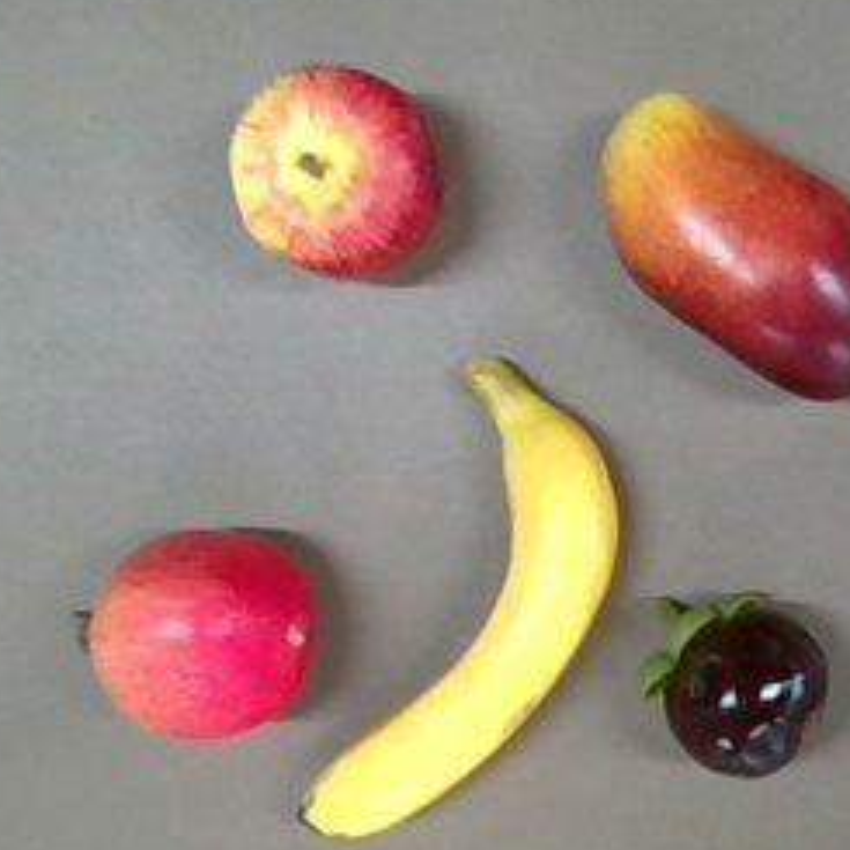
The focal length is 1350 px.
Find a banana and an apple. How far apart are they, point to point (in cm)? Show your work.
Banana: at (501, 622), depth ≈ 48.5 cm
Apple: at (334, 171), depth ≈ 43.5 cm
Difference in the image plane ≈ 15.7 cm
Depth difference = 48.5 - 43.5 = 5.0 cm
Straight-line distance = √(difference in the image plane² + depth difference²) = √(15.7² + 5.0²) = 16.5 cm
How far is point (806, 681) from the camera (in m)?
0.466
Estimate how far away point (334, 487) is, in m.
0.518
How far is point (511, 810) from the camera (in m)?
0.531
